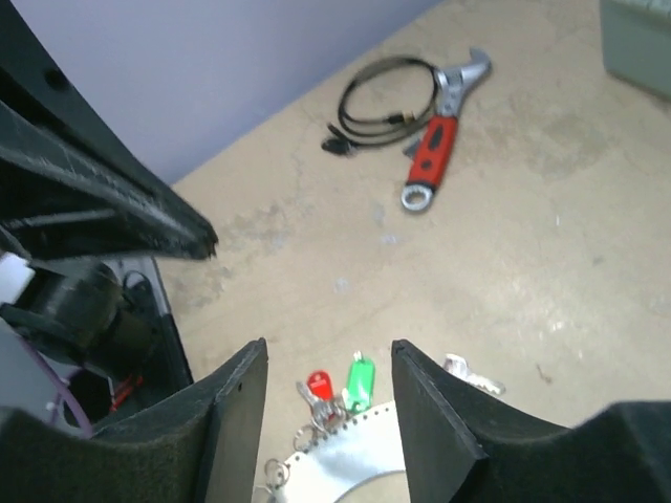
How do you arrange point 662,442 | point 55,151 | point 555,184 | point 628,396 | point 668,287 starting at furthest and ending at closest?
point 555,184 > point 668,287 > point 628,396 > point 55,151 > point 662,442

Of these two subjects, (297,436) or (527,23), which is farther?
(527,23)

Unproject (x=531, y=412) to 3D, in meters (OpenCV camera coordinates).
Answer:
(0.145, 0.119, 0.334)

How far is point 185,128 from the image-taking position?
66.3 centimetres

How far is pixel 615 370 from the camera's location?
329 mm

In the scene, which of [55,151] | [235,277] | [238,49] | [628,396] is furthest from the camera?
[238,49]

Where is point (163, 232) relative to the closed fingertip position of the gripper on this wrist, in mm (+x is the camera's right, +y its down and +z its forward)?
(-62, -35, 20)

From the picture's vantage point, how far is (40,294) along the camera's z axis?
1.282 feet

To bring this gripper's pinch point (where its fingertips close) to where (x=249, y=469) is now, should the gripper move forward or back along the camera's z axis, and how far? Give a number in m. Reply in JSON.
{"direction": "back", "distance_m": 0.036}

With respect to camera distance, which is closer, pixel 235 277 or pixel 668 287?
pixel 668 287

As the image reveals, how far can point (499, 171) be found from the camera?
472 mm

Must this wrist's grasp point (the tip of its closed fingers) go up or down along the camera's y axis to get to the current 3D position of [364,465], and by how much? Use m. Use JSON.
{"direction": "down", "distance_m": 0.141}

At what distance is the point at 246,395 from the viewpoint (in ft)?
0.35

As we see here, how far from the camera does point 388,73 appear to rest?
2.105 ft

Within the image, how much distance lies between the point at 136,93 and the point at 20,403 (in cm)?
41.1

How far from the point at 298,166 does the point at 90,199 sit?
442 mm

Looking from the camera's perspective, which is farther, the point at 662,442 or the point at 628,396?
the point at 628,396

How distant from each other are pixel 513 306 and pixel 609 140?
0.669 feet

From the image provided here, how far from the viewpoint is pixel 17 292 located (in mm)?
384

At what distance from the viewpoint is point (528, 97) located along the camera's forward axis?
51.8cm

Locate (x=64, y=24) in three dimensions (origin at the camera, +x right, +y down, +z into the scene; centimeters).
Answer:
(-31.5, -26.4, 52.8)

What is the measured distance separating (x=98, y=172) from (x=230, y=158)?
0.52m

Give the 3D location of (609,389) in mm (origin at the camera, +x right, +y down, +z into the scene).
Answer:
(197, 99, 324)

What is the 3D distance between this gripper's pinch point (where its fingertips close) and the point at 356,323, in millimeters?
287

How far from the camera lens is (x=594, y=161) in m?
0.44

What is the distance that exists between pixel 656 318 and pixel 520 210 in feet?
0.48
